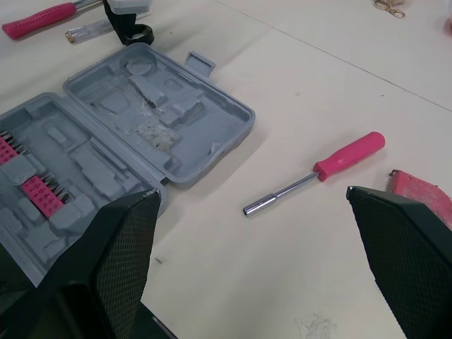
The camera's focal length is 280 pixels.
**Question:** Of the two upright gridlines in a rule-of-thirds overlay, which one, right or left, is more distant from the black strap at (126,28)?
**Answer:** right

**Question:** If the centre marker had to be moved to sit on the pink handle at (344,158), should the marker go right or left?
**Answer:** right

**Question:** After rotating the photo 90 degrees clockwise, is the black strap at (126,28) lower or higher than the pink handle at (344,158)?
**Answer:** higher

